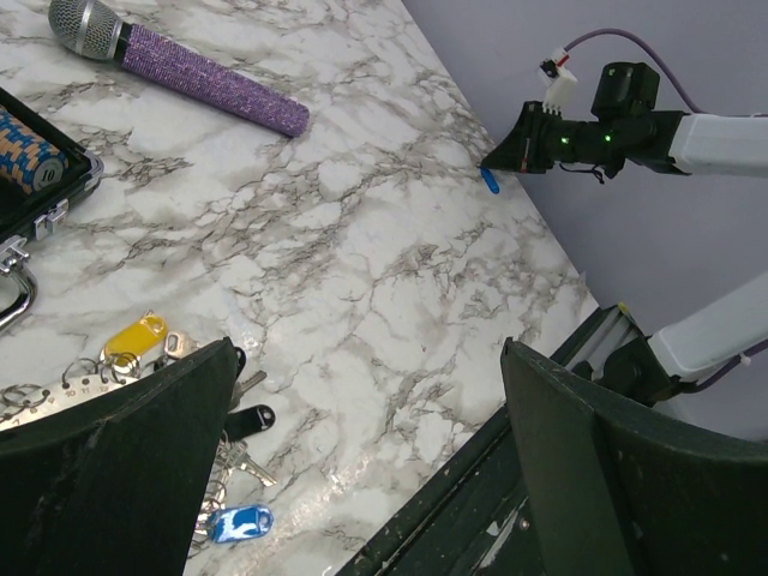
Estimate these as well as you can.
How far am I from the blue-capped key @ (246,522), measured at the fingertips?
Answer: 25.8 cm in a straight line.
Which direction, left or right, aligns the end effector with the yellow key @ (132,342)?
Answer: Hmm, left.
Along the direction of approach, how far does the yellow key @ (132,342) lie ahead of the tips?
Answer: About 11.2 cm.
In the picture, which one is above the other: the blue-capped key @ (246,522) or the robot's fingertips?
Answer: In the picture, the robot's fingertips are above the blue-capped key @ (246,522).
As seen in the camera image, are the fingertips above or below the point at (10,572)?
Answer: In the camera image, the fingertips are above the point at (10,572).
